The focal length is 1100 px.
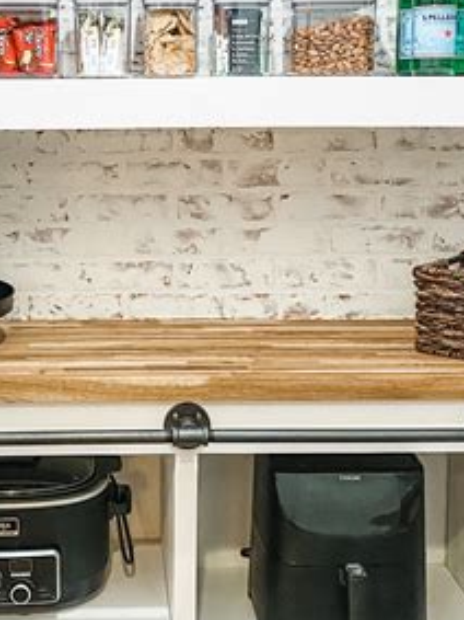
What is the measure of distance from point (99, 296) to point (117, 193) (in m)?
0.21

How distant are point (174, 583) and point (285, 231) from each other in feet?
2.45

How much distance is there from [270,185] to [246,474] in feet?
1.95

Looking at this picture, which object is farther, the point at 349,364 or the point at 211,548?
the point at 211,548

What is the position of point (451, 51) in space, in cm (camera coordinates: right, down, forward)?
(40, -47, 202)

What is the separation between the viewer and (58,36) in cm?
204

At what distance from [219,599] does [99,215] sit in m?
0.78

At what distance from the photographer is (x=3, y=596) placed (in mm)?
1899

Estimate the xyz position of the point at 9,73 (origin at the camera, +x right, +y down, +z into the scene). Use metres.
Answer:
(-0.40, -0.42, 1.92)

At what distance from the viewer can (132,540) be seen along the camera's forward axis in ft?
7.63

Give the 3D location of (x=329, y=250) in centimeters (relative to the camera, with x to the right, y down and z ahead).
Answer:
(20, -12, 230)

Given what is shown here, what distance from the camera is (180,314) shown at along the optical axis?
7.50ft

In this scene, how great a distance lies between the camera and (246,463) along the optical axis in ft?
7.64

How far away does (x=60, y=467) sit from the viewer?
6.76ft

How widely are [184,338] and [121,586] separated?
0.47 metres

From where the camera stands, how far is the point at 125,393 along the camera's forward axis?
72.6 inches

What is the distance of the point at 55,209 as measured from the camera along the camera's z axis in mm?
2216

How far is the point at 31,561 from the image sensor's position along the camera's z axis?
1.89 m

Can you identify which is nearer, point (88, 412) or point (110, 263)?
point (88, 412)

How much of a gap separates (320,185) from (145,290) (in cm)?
42
